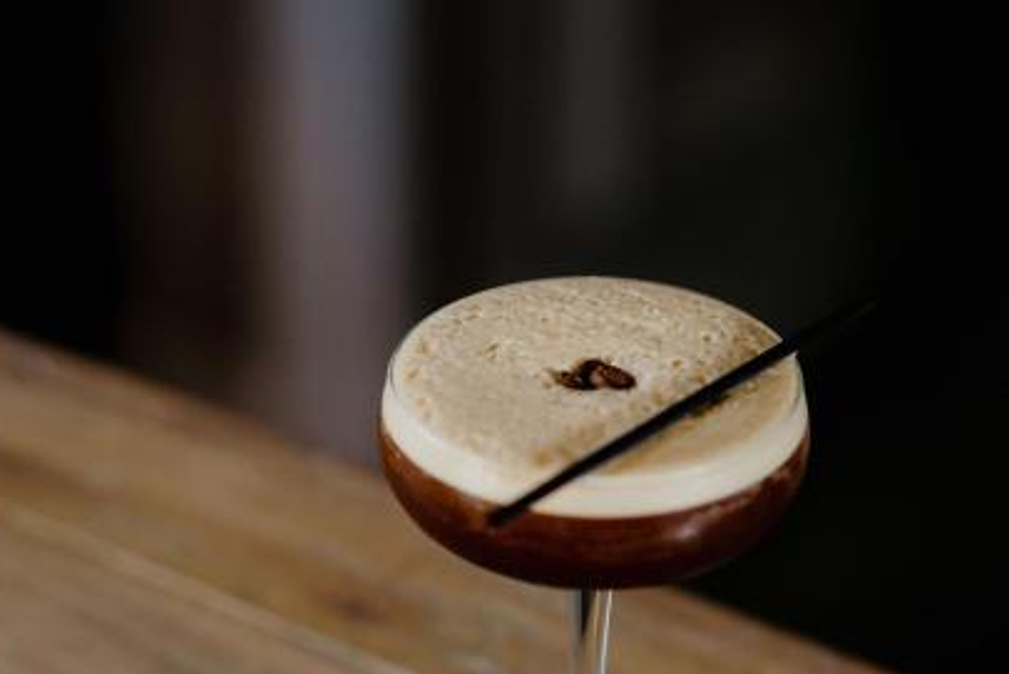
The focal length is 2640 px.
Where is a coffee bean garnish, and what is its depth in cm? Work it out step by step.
Pixel: (595, 376)
Endpoints: (552, 374), (637, 381)
Size in the image = sqrt((637 - 552)^2 + (381 - 374)^2) = 85 px
True size: about 1.9 cm
Distance from the camera = focal length * true size / size in the image = 2640 * 1.9 / 85 = 59.0 cm
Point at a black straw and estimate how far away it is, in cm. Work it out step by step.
Pixel: (687, 406)
Endpoints: (488, 521), (871, 297)
Size in the image = sqrt((871 - 488)^2 + (521 - 297)^2) = 444 px
True size: about 9.5 cm
Distance from the camera = focal length * true size / size in the image = 2640 * 9.5 / 444 = 56.5 cm
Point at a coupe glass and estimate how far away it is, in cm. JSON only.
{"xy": [595, 635], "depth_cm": 62.1}
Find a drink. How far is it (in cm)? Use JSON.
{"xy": [612, 516], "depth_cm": 55.0}
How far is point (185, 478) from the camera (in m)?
0.775
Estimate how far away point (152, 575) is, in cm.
72.4
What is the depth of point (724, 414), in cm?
56.5
